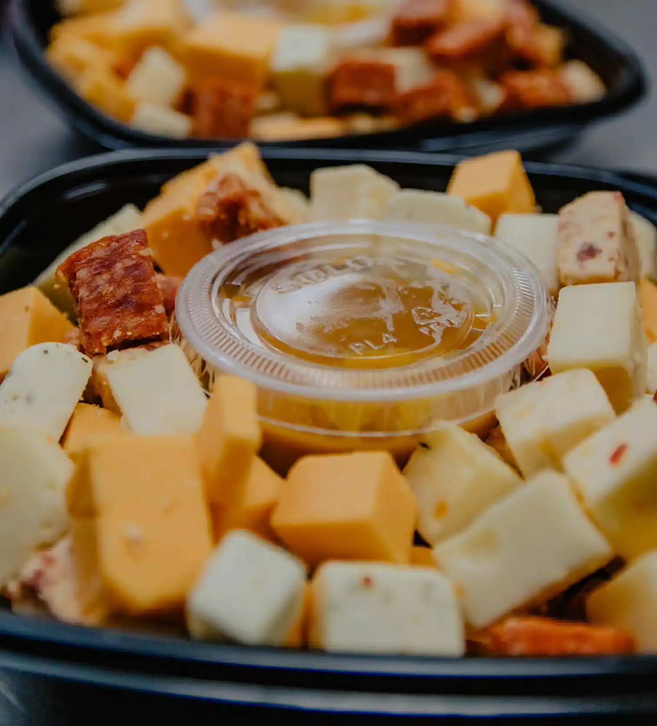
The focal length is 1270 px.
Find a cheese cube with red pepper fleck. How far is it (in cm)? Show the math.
Location: (385, 610)
Endpoints: (311, 601), (462, 620)
Apparent size = √((462 - 311)² + (620 - 601)²) = 152 px
Actual size ≈ 2.4 cm
Distance = focal length · actual size / apparent size = 1270 · 2.4 / 152 = 20.1 cm
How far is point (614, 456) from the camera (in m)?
0.216
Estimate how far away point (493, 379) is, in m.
0.249
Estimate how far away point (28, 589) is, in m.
0.215
